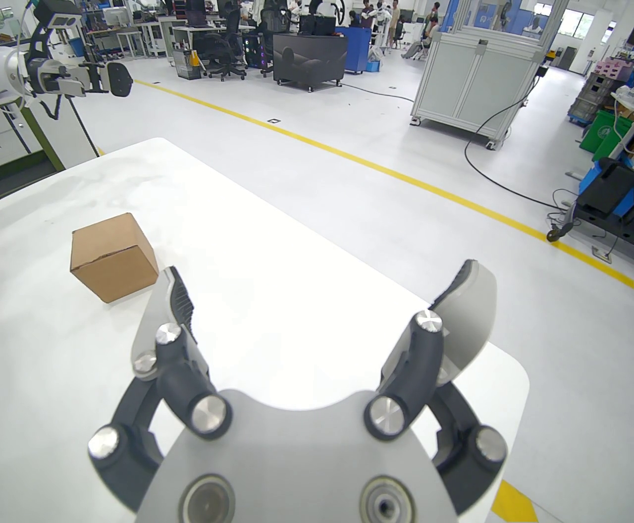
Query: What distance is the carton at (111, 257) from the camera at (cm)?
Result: ~29.7 cm
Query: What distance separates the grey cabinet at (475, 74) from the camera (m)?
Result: ~2.095 m
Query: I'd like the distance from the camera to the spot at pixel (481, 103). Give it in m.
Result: ~2.203 m
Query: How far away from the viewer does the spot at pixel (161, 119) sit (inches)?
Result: ~81.8 in
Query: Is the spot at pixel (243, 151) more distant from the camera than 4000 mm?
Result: no
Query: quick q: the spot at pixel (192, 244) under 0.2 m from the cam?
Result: no
